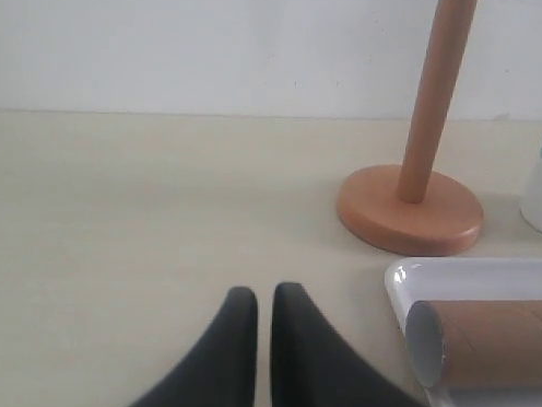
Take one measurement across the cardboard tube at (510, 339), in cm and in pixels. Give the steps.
Physical size ≈ 4.9 cm
Endpoints: (510, 301), (510, 386)
Apparent size = 386 - 301 = 85 px
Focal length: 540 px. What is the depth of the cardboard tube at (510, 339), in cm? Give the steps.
Distance from the camera = focal length * physical size / apparent size = 540 * 4.9 / 85 = 31.1 cm
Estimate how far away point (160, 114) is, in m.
0.678
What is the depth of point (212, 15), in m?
0.613
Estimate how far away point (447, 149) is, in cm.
62.9
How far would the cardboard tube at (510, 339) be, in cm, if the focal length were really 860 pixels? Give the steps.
Distance from the camera = focal length * physical size / apparent size = 860 * 4.9 / 85 = 49.6 cm
